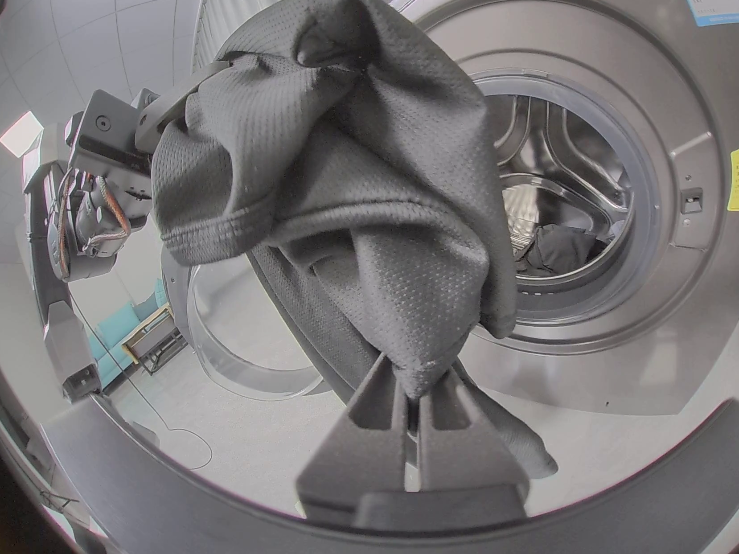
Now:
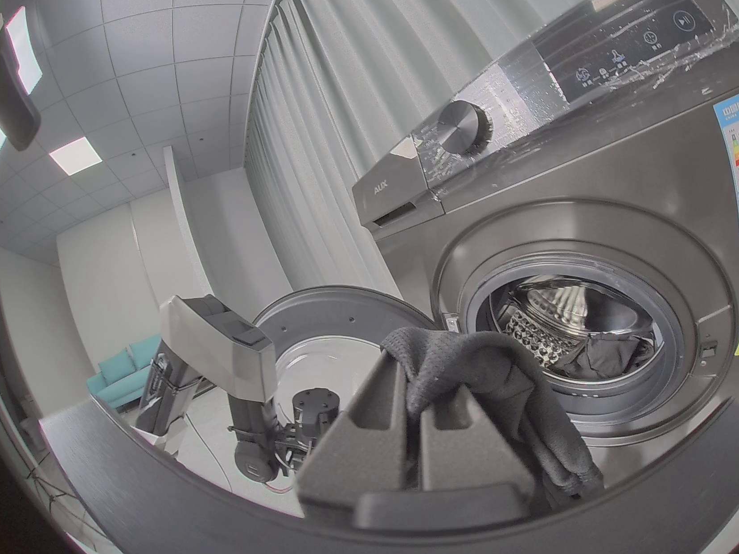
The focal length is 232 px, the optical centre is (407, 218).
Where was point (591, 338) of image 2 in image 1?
[541, 229]
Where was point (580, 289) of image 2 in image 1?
[529, 192]
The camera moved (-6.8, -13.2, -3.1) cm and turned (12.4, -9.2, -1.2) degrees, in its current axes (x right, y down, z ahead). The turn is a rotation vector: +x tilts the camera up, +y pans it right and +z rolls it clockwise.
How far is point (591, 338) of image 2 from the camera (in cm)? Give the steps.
In image 1: (541, 229)
Lens distortion: too large to triangulate
Depth ≈ 34.3 cm
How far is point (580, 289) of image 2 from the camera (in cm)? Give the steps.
In image 1: (529, 192)
Lens distortion: too large to triangulate
Depth ≈ 47.2 cm
